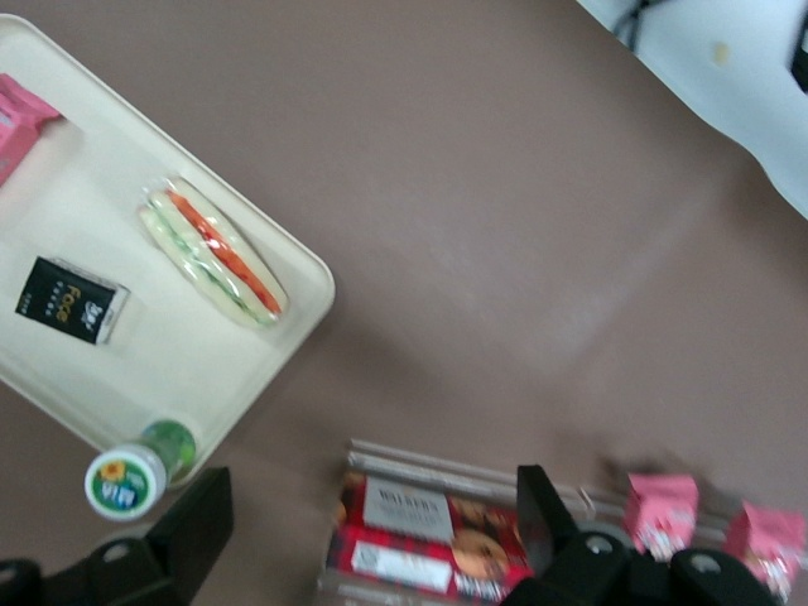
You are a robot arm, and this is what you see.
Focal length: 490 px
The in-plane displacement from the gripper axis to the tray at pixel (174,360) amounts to 209 mm to the left and 37 mm down.
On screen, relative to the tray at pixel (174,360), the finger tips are lower.
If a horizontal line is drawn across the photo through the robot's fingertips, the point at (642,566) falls below it.
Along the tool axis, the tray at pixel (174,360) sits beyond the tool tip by 289 mm.
